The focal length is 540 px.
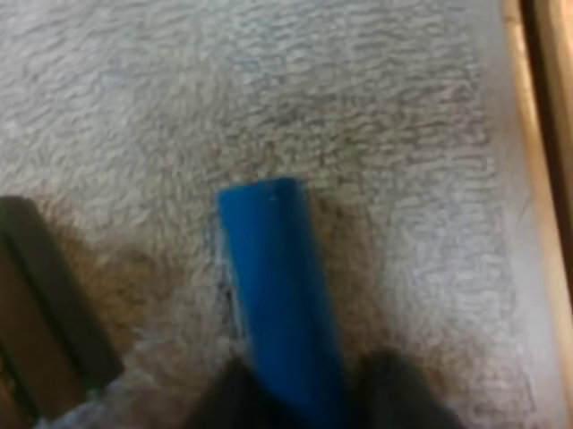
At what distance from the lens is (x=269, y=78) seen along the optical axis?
0.101m

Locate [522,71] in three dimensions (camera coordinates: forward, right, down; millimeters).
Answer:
(98, 40, -27)

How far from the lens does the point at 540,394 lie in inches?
3.90

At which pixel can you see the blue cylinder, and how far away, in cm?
(273, 285), 7.9 cm

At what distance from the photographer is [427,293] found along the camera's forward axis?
10.0 cm

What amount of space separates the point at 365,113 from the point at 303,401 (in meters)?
0.052

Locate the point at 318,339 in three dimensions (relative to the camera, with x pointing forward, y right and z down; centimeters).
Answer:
(8.0, 0.3, 1.7)

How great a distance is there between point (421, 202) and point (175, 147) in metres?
0.047

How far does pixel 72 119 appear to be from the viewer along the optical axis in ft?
0.338

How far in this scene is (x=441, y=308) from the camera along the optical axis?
0.100m

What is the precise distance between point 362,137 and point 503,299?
39 mm

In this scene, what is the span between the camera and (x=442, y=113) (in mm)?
99

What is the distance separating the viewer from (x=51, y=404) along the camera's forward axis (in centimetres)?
9.0

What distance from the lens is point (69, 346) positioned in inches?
3.61

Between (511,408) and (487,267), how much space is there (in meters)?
0.026

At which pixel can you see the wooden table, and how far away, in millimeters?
[545, 133], 98 millimeters
